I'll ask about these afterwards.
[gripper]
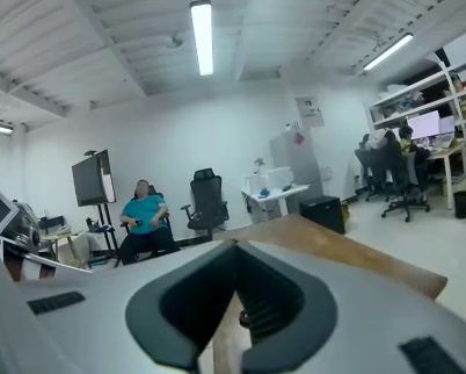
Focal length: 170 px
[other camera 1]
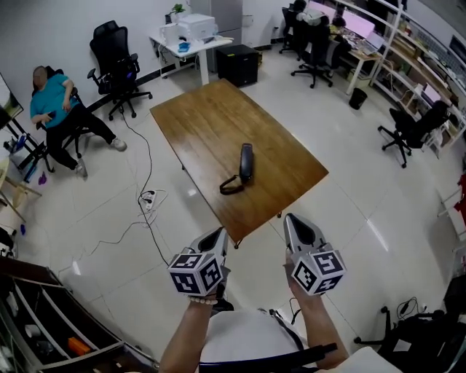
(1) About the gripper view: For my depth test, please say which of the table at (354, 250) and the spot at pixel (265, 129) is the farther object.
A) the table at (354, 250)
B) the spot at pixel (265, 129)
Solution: B
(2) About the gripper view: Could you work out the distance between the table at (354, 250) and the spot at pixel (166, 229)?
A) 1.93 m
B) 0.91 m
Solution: A
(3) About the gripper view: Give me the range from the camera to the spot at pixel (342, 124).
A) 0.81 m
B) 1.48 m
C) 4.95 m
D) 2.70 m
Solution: D
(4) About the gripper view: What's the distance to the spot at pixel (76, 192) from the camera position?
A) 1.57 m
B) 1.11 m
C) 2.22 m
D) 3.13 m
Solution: C
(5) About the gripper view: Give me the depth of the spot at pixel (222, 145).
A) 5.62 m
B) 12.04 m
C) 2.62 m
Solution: C
